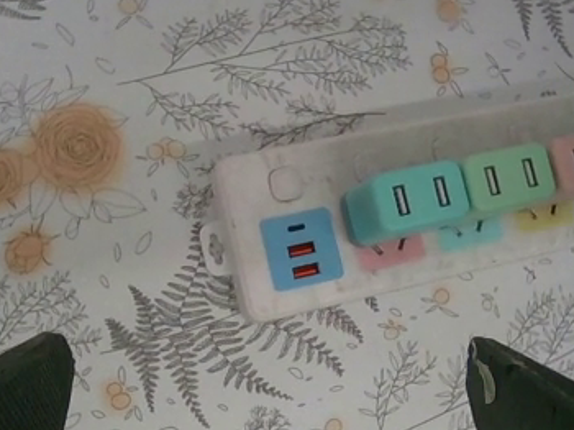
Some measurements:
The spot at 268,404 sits 313 millimetres from the camera.
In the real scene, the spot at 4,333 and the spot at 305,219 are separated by 152 millimetres, point to point.
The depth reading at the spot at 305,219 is 301 millimetres.
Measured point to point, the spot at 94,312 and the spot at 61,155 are 78 millimetres apart.
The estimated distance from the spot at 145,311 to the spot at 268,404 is 77 millimetres.
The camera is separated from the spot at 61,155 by 312 millimetres.
